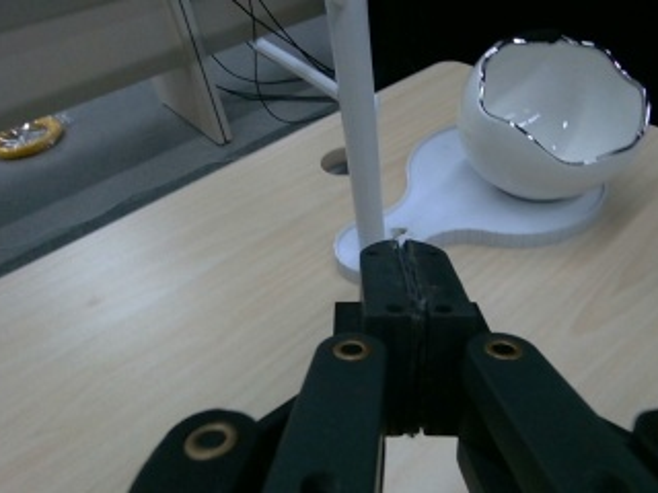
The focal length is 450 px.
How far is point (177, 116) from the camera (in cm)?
189.7
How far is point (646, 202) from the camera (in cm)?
39.3
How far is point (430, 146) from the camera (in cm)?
42.3
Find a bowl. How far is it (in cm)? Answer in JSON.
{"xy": [556, 107], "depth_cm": 37.4}
